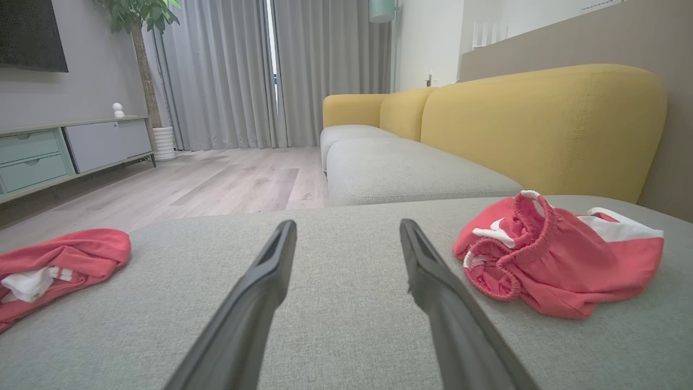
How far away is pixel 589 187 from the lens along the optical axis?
27.88 inches

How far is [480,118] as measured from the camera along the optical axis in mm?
1075

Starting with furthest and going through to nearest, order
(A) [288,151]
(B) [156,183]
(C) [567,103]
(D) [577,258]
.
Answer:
(A) [288,151], (B) [156,183], (C) [567,103], (D) [577,258]

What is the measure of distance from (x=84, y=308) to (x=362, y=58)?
3.881 meters

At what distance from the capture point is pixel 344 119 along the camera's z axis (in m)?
2.874

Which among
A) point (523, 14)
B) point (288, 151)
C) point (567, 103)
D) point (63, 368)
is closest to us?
point (63, 368)

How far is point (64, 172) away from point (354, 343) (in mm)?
2369

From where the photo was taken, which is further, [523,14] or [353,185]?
[523,14]

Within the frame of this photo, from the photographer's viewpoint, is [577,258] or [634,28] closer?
[577,258]

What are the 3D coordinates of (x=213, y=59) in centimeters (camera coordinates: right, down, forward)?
(-171.0, -189.1, 332.8)

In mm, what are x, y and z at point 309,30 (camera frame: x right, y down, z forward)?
(-471, -2257, 3330)

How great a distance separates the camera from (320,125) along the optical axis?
3.727m

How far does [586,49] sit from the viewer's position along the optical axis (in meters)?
0.920

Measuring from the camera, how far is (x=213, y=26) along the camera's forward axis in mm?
3218

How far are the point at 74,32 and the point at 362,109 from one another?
2.631 m

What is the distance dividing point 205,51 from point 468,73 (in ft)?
10.642

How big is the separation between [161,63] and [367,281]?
4.275 m

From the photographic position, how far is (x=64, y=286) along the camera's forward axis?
284 millimetres

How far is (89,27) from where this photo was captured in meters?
2.237

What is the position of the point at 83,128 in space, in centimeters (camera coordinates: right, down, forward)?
(-187.1, -55.4, 178.9)

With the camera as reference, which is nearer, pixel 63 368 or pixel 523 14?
pixel 63 368

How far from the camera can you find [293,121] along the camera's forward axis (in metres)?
3.679

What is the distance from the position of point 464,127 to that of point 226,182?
1.744 meters
